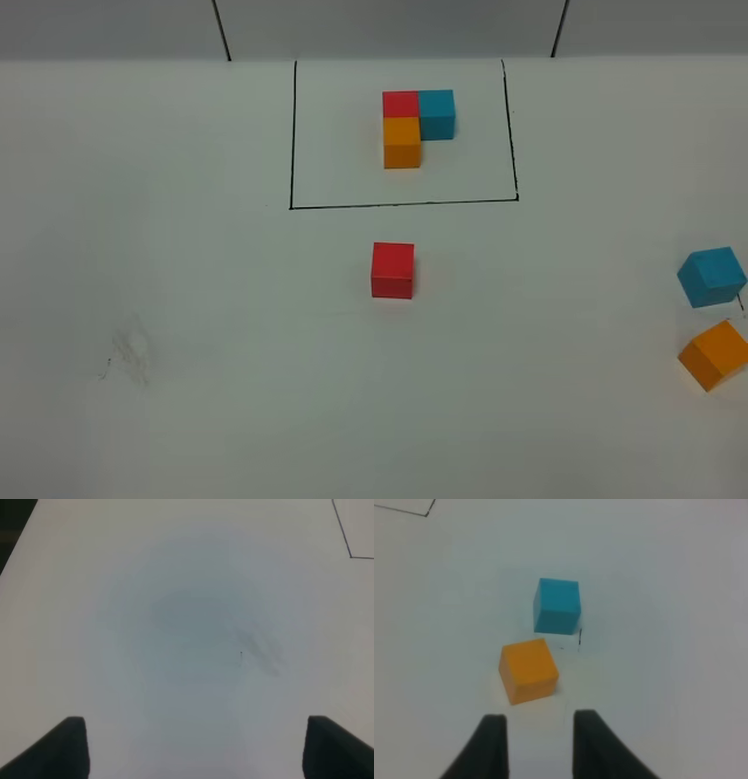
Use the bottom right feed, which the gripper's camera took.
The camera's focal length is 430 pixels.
Q1. Question for the scene: gripper goes 100 mm ahead in its facing direction — is the orange cube at pixel <529, 671> still beyond it?
A1. yes

Q2. Is the blue cube at pixel <556, 605> on the left or right of the gripper as seen in the photo?
A2. Should be right.

Q3. Give the depth of the blue cube at pixel <556, 605> relative to the camera. (Unit: millimeters)
A3. Estimated at 415 mm.

